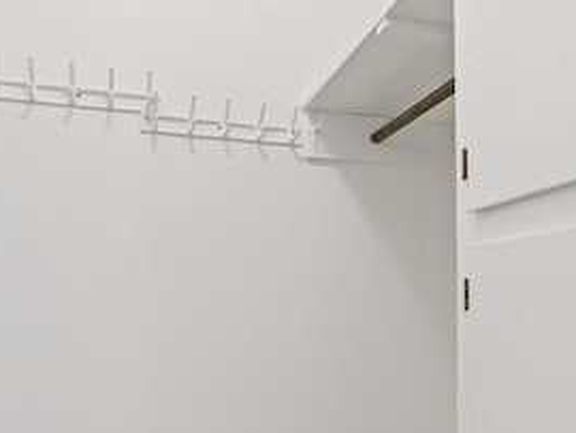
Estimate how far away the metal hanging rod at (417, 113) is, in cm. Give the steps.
Edge pixels: (371, 143), (455, 84)
True size ≈ 29.6 cm
Size in pixels = √((455 − 371)² + (143 − 84)²) = 103 px
Focal length ≈ 580 px
Depth = focal length × true size ÷ size in pixels = 580 × 29.6 ÷ 103 = 166.7 cm
